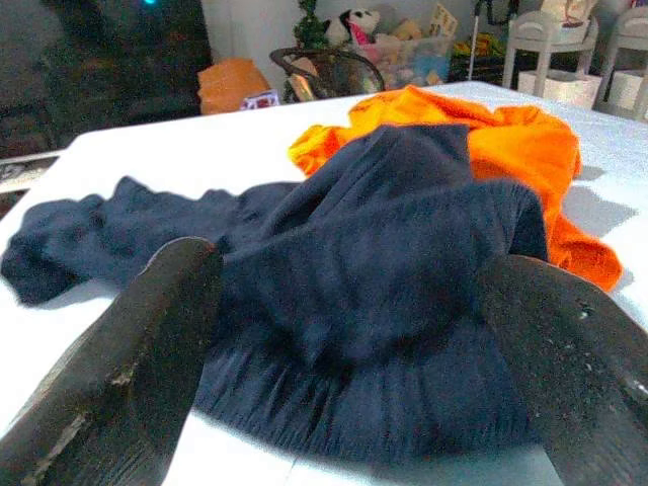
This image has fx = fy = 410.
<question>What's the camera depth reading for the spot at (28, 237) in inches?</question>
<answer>The depth is 10.6 in.</answer>
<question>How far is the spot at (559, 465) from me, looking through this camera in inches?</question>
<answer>Approximately 2.9 in.</answer>
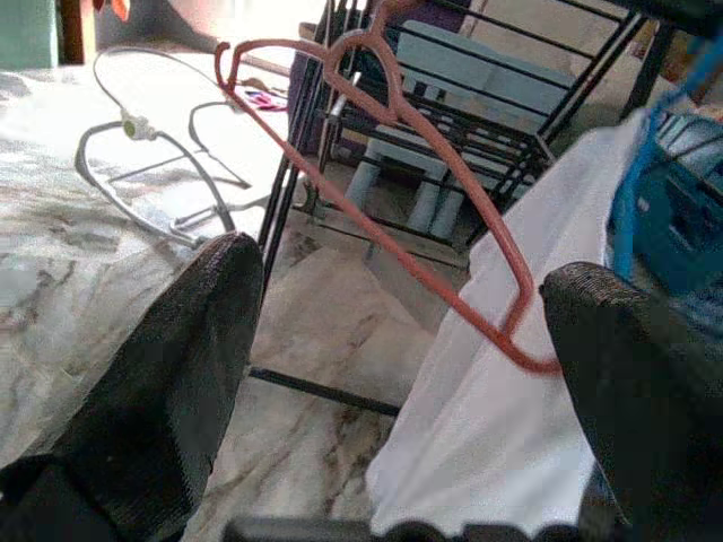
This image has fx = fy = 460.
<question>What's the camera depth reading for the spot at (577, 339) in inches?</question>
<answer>The depth is 3.5 in.</answer>
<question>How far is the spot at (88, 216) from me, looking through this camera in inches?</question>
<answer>Approximately 48.2 in.</answer>
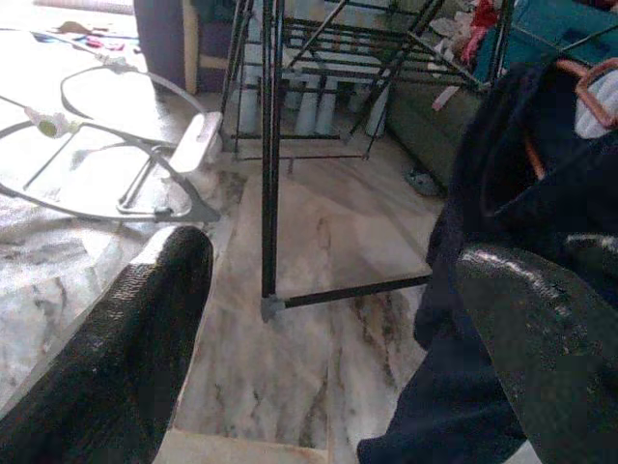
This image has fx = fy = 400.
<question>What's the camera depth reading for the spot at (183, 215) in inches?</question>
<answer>The depth is 43.1 in.</answer>
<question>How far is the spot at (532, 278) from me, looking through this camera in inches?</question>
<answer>Approximately 3.0 in.</answer>
